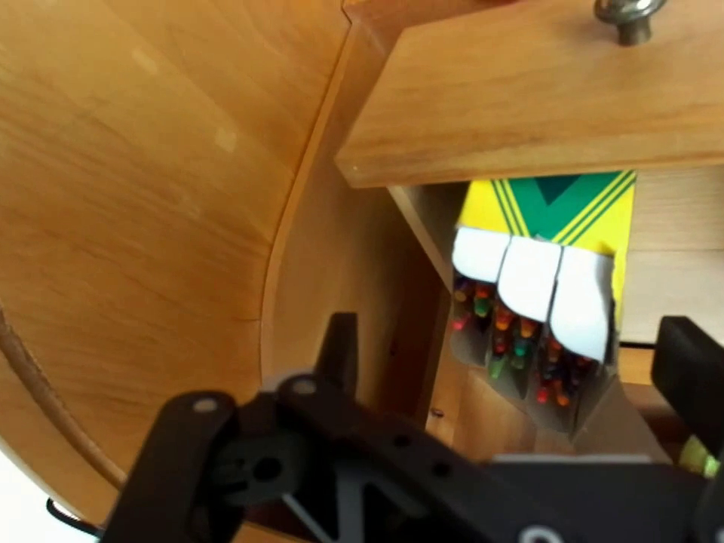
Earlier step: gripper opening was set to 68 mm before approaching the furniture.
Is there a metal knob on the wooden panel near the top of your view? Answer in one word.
Yes
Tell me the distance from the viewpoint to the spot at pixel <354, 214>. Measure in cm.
Approximately 39.0 cm.
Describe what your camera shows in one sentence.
A black gripper is reaching toward an open yellow and green box of crayons tucked beneath a wooden panel with a metal knob, inside wooden furniture with a curved side.
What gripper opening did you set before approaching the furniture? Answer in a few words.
68 mm
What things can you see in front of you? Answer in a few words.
Crayon box, wooden furniture, metal knob, black gripper
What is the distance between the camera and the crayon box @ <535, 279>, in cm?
Approximately 17.4 cm.
